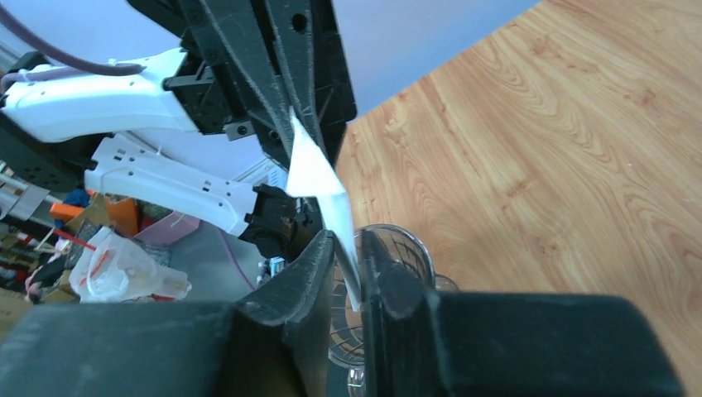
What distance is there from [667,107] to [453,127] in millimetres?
260

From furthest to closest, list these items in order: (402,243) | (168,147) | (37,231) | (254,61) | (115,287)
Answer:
(37,231) > (168,147) > (115,287) > (402,243) > (254,61)

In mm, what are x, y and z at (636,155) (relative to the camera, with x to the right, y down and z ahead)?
(328, -46, 399)

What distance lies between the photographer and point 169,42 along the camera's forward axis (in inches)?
24.12

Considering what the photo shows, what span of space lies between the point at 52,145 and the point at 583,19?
0.728 m

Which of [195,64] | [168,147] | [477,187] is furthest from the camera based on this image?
[168,147]

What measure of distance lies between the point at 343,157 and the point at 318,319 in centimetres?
61.1

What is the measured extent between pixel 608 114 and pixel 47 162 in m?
0.651

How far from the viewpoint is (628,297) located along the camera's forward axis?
0.338m

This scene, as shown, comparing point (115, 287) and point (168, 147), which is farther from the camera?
point (168, 147)

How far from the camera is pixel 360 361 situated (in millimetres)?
240

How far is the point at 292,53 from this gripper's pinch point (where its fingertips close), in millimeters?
83

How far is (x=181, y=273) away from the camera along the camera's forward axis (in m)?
0.734

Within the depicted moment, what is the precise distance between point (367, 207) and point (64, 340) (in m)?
0.556

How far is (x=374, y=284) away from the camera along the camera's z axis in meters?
0.087

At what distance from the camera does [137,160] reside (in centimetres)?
42.9

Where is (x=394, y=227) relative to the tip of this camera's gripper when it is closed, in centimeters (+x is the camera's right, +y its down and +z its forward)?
(4.2, 0.6, 12.2)

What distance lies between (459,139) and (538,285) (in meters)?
0.252

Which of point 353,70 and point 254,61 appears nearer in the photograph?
point 254,61

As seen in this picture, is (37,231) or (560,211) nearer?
(560,211)

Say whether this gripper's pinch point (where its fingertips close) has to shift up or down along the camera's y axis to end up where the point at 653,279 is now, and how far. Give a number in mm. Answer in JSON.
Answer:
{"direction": "down", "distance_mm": 61}

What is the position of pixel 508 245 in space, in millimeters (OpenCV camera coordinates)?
(195, 59, 427)

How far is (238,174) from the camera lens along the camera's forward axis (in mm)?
857

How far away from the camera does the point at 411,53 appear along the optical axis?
2.271 feet

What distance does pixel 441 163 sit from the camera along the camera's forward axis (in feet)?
1.797

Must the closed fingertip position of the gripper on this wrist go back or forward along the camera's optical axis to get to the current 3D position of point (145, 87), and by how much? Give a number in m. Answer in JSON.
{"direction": "forward", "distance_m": 0.146}

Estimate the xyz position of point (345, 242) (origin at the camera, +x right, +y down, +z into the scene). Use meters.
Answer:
(-0.001, 0.018, 0.139)
